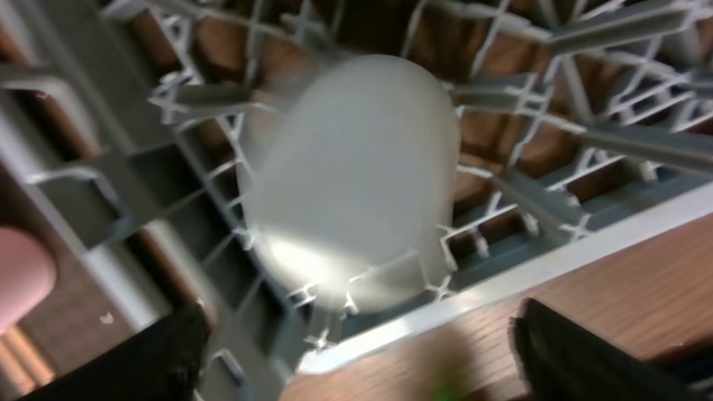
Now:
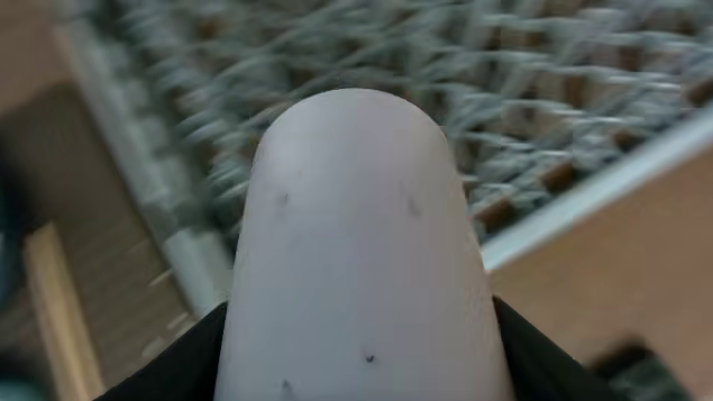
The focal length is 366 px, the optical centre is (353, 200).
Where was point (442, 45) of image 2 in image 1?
out of view
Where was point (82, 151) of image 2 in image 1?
out of view
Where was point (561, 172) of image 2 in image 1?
out of view
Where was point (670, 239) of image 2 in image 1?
out of view
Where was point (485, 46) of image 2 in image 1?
out of view
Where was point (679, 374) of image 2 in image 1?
out of view
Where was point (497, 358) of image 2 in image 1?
on the gripper
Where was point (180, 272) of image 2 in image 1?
[124, 304]
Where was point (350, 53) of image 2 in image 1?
out of view
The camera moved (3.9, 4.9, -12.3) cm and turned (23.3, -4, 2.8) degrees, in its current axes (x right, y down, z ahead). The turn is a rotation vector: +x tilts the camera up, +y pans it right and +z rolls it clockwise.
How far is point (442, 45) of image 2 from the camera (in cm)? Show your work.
Match in image 1: out of view, so can't triangulate
Depth by eye ≈ 31.0 cm
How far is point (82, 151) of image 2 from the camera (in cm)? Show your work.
Match in image 1: out of view, so can't triangulate
Depth by eye ≈ 36.9 cm
